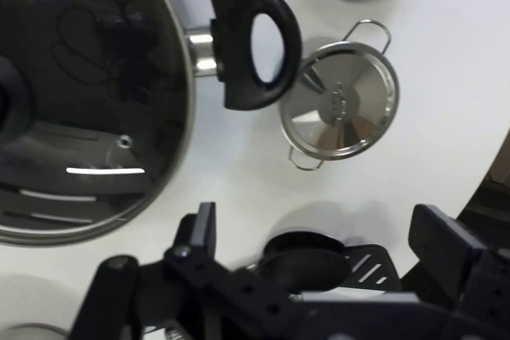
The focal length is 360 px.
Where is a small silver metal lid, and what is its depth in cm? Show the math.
Position in the image: (338, 106)
Edges: (286, 136), (391, 66)
Span in pixels = sqrt((391 - 286)^2 + (136 - 66)^2) = 126 px
True span: about 10.6 cm
Distance from the camera = focal length * true span / span in pixels = 360 * 10.6 / 126 = 30.3 cm
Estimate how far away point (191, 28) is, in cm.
23.6
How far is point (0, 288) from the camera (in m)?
0.46
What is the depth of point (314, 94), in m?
0.31
